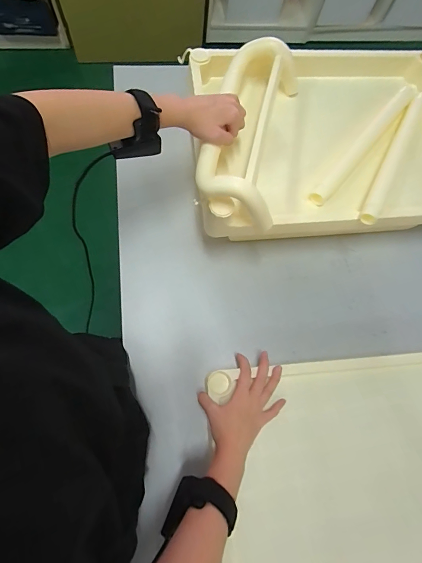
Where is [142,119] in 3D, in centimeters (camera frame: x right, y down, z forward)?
(-8.4, -20.1, 38.1)

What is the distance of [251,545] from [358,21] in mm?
2288

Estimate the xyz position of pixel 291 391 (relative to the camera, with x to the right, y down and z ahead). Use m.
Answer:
(0.127, 0.167, 0.521)

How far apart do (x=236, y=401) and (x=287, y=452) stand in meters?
0.116

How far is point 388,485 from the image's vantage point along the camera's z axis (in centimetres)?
51.0

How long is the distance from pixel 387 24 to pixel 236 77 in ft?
6.145

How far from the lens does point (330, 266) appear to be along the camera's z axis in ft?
1.989

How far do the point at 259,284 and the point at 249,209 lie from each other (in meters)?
0.185

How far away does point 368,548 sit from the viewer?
47.8 centimetres

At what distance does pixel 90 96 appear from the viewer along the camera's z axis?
34.4 centimetres

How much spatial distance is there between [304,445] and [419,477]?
177 millimetres

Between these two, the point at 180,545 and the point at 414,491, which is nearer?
the point at 180,545

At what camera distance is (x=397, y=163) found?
0.553m

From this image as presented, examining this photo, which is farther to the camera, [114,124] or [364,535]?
[364,535]

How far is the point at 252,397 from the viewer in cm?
49.6

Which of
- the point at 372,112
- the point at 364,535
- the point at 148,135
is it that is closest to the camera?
the point at 148,135

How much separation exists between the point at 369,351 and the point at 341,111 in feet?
1.425

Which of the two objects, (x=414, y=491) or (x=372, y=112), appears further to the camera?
(x=372, y=112)

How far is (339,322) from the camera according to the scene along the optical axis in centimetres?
58.3

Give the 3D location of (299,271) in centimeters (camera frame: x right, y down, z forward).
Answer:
(16.3, -2.3, 59.6)

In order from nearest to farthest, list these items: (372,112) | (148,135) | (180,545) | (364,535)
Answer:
1. (180,545)
2. (148,135)
3. (364,535)
4. (372,112)

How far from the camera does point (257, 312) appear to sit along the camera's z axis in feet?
1.908

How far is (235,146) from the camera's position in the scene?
0.537 metres
